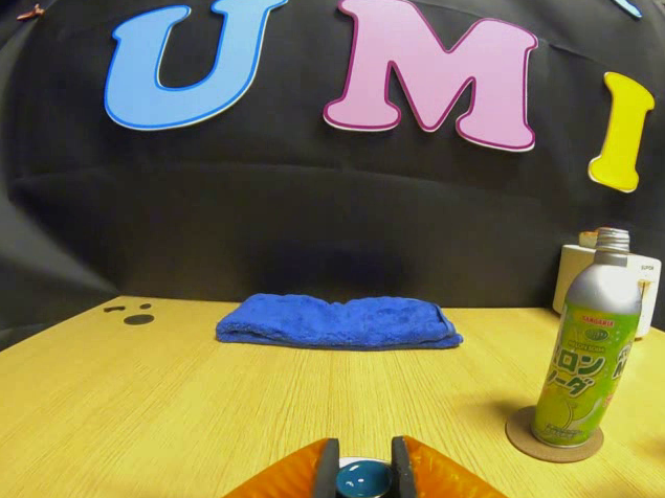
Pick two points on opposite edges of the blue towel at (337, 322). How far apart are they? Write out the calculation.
Physical size ≈ 33.6 cm
Opposite edges: (222, 320), (453, 325)
Apparent size = √((453 - 222)² + (325 - 320)²) = 231 px
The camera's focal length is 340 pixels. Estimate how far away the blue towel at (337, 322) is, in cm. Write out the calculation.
Distance = focal length × physical size / apparent size = 340 × 33.6 / 231 = 49.5 cm
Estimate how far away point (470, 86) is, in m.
0.485
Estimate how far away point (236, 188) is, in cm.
51.8
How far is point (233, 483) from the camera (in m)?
0.176
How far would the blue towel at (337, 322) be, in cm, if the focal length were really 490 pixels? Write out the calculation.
Distance = focal length × physical size / apparent size = 490 × 33.6 / 231 = 71.3 cm
